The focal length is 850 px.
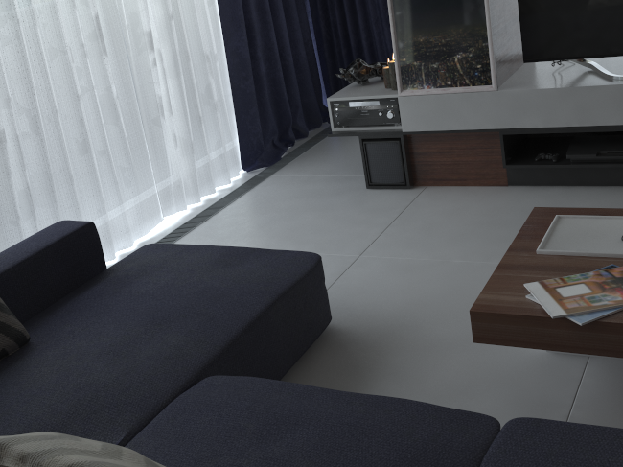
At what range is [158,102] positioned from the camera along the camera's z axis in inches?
174

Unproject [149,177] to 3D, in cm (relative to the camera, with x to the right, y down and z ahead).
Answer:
(-86, -29, 444)

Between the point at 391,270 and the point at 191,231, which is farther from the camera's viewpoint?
the point at 191,231

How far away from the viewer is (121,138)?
13.7 ft

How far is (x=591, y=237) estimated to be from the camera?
9.01 feet

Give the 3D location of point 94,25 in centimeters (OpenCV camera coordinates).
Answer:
(-105, -100, 397)

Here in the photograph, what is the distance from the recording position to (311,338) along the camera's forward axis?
118 inches

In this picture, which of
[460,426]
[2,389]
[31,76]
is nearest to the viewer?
[460,426]

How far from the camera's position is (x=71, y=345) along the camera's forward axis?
259cm

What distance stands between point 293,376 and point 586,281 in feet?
3.29

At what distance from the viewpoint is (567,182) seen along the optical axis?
4.18 m

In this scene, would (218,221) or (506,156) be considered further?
(218,221)

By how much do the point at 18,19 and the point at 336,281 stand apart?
5.81 ft

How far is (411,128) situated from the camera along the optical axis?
4.36 metres

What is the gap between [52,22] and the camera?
375cm

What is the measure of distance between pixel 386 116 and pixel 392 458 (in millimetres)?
2796

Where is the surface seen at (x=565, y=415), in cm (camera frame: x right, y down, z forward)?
(71, 50, 250)

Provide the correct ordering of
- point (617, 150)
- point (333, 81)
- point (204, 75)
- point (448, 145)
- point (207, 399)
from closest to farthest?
point (207, 399) < point (617, 150) < point (448, 145) < point (204, 75) < point (333, 81)

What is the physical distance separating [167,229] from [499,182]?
174cm

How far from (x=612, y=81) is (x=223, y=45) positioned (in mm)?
2228

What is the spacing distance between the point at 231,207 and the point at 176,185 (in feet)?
1.08

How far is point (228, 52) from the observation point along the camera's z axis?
199 inches
